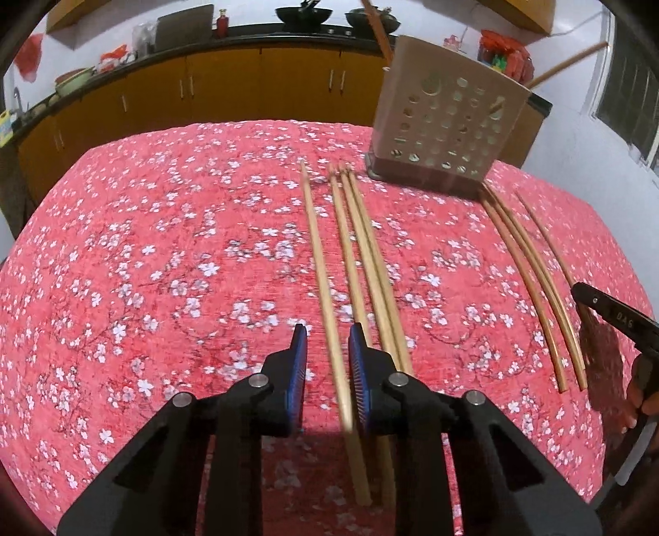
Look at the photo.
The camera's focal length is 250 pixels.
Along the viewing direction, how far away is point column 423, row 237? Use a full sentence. In camera coordinates, point column 423, row 237 has a depth of 19.1 cm.
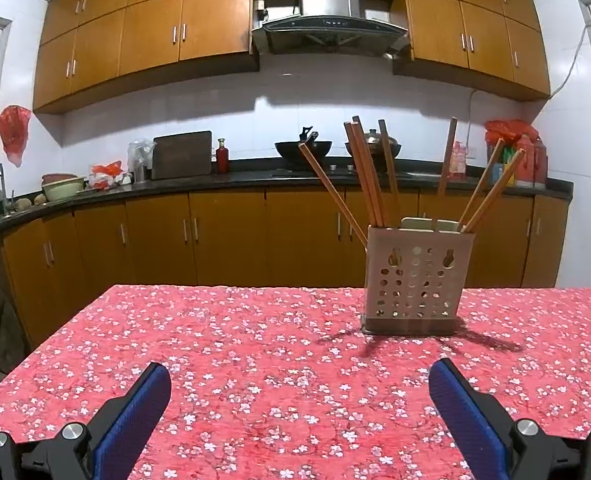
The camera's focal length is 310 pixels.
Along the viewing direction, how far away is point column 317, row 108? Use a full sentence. In camera coordinates, point column 317, row 108 has a depth of 191.5 cm.
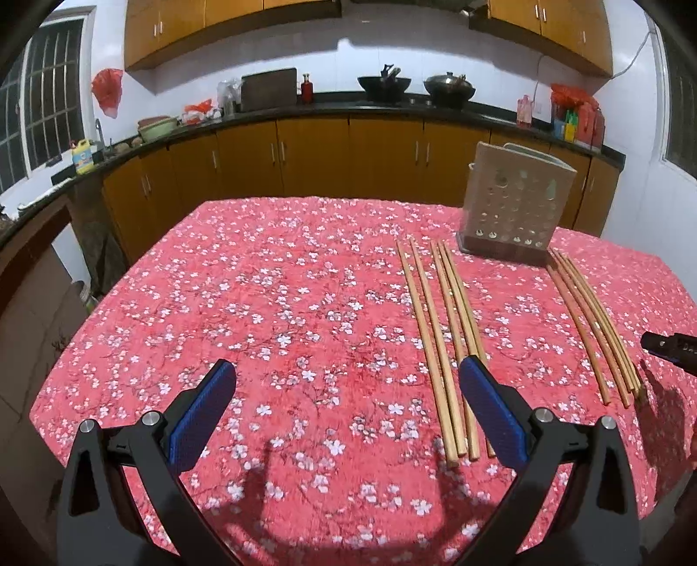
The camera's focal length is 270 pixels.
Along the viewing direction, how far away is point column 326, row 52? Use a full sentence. In camera coordinates, point column 326, row 52 has a depth of 133.3 cm.
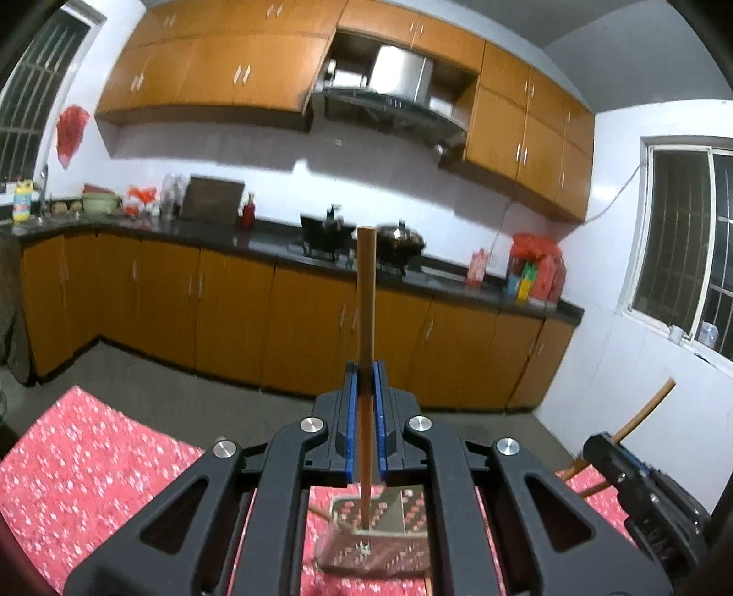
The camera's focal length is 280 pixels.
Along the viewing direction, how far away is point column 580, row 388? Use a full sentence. In camera coordinates, point column 580, row 388 has a depth of 141.4 cm.
